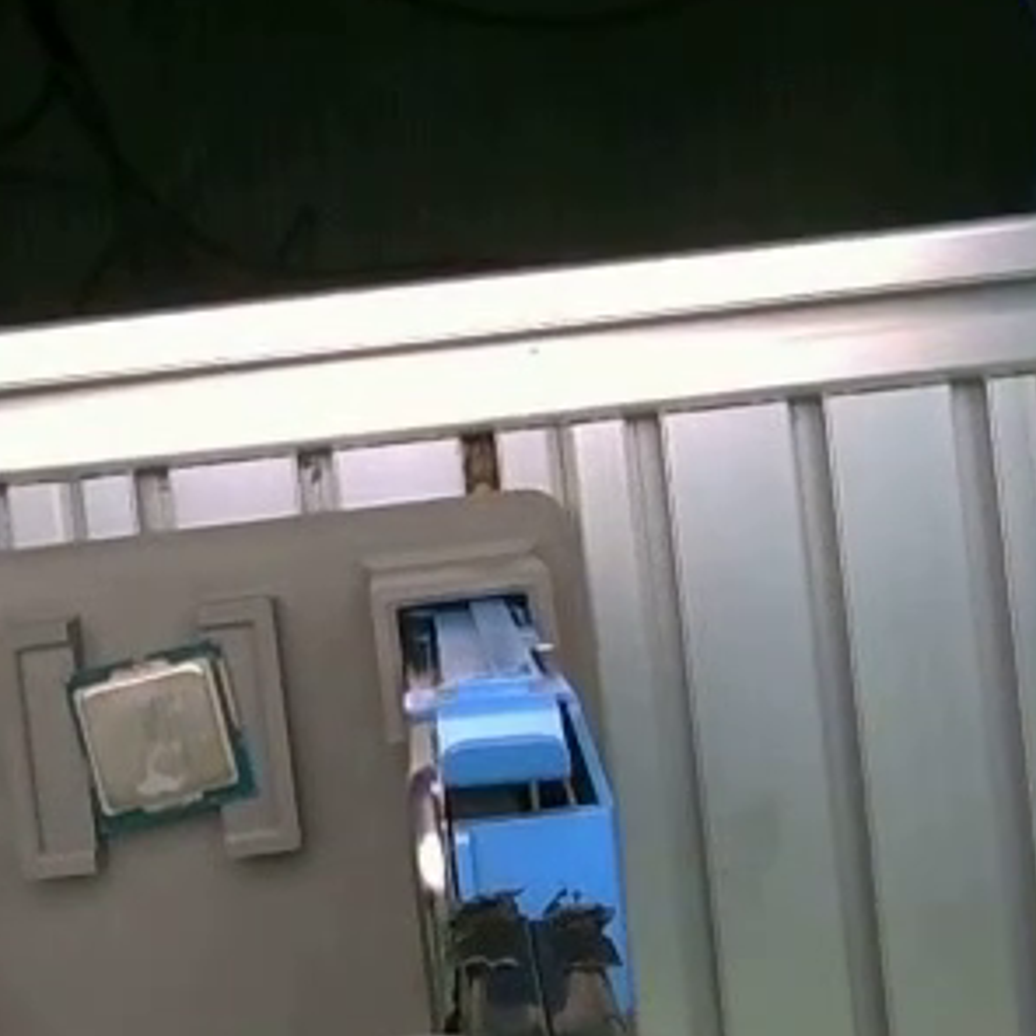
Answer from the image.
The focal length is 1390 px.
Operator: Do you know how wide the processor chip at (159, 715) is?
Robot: 3.5 centimeters
